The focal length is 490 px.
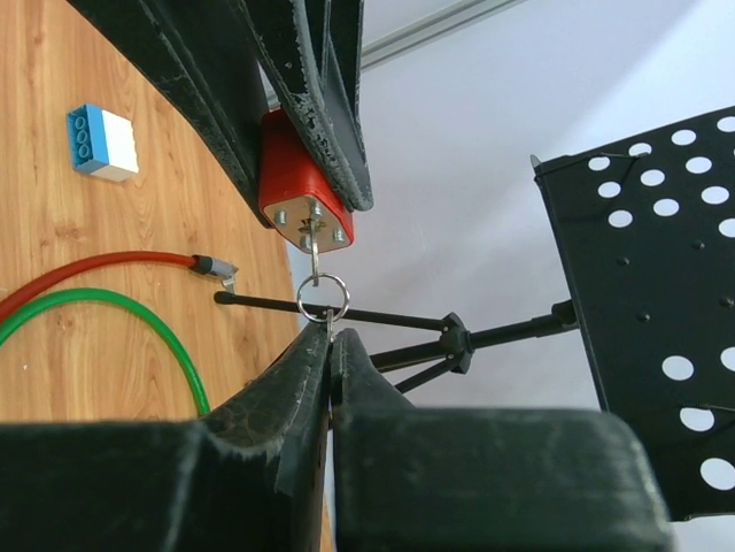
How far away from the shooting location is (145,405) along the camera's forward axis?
50.3 cm

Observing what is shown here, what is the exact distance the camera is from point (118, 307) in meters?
0.504

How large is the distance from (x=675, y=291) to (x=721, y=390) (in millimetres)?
96

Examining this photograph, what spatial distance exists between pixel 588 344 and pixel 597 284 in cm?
6.9

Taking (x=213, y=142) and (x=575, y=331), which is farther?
(x=575, y=331)

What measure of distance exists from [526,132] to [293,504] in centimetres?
78.9

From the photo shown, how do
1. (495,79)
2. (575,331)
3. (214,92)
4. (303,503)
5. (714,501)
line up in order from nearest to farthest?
(303,503) → (214,92) → (714,501) → (575,331) → (495,79)

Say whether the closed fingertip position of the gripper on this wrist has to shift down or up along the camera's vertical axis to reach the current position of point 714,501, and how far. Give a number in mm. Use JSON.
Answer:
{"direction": "down", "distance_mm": 143}

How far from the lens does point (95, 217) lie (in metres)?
0.506

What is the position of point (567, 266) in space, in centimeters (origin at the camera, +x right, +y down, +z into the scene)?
(20.0, -1.0, 49.8)

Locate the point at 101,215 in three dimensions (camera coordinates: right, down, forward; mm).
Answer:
(-283, -64, 513)

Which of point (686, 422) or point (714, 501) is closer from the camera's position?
point (714, 501)

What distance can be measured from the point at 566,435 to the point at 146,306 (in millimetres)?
569

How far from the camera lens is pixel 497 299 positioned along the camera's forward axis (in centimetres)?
74.5

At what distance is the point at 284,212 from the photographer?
0.127 m

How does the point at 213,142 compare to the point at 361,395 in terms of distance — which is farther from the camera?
the point at 213,142

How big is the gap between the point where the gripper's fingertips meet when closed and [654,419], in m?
0.358

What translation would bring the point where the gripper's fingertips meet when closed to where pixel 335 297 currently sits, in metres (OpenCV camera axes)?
(-0.044, 0.019, 0.694)

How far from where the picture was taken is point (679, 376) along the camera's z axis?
412 millimetres

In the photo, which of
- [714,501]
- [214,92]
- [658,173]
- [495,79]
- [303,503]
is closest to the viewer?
[303,503]

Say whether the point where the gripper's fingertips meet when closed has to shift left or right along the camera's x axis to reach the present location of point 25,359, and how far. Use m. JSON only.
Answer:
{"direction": "left", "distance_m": 0.277}

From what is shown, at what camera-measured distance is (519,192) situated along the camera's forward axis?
0.756 meters

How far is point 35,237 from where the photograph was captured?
1.435ft

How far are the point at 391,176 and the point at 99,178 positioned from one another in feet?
1.521

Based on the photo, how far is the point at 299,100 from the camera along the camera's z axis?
111 mm

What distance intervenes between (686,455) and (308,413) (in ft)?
1.315

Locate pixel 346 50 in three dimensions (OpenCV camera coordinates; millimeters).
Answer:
(-6, -64, 138)
